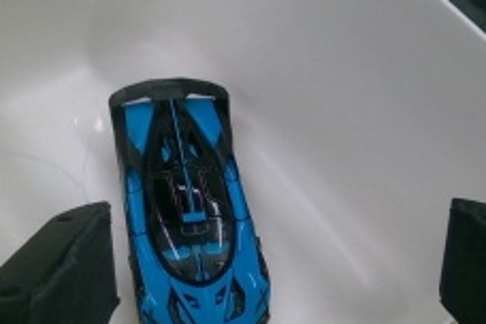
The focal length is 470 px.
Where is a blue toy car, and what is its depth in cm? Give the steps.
Position in the image: (199, 263)
Edges: (129, 226), (248, 211)
Apparent size = √((248 - 129)² + (226 - 211)²) = 120 px
Real size ≈ 6.2 cm
Distance from the camera = focal length · real size / apparent size = 470 · 6.2 / 120 = 24.3 cm
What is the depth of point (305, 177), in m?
0.285
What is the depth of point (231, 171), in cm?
25.6
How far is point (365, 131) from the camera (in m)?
0.240
